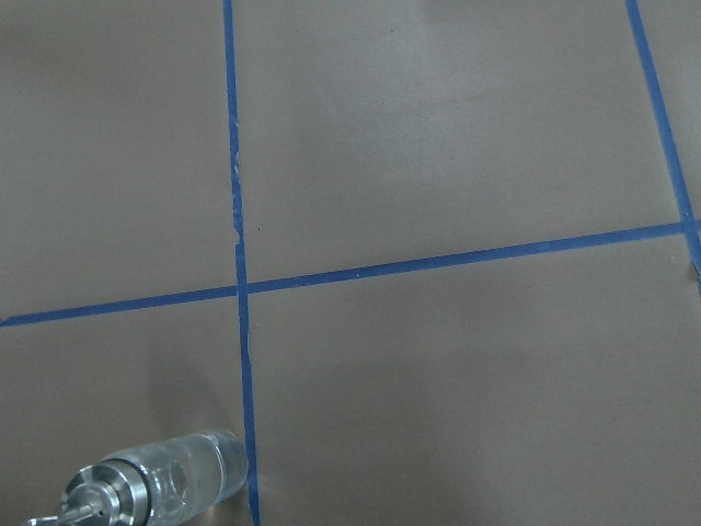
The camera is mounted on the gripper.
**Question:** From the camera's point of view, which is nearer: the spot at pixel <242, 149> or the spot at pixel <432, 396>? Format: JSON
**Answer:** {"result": "spot at pixel <432, 396>"}

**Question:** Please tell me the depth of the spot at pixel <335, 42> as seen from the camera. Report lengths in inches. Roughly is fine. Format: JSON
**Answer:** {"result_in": 21}

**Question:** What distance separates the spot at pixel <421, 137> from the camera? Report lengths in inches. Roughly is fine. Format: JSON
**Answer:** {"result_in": 19}

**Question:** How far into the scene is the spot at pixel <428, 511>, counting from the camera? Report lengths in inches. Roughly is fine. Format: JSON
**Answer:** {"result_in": 17}

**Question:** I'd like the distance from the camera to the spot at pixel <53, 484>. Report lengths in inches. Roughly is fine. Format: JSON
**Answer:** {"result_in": 19}

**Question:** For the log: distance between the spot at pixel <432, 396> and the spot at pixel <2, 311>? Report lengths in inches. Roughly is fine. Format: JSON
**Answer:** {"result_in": 18}

